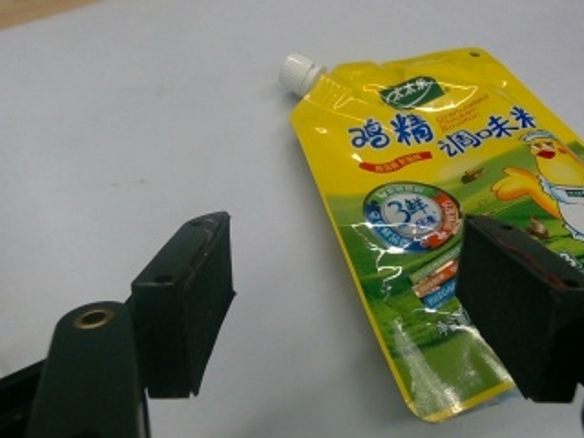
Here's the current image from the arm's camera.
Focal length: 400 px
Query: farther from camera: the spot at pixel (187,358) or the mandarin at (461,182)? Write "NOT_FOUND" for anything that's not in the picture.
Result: NOT_FOUND
Query: Give the pixel coordinates of any cap. Write "NOT_FOUND" for anything that's not in the picture.
Result: (300,72)
Query: Which of the spot at pixel (320,353) and the spot at pixel (307,181) is at the front, depth-wise?
Result: spot at pixel (320,353)
Query: Where along the depth axis is the spot at pixel (101,75), counting from the camera, in centimeters?
Result: 25.1
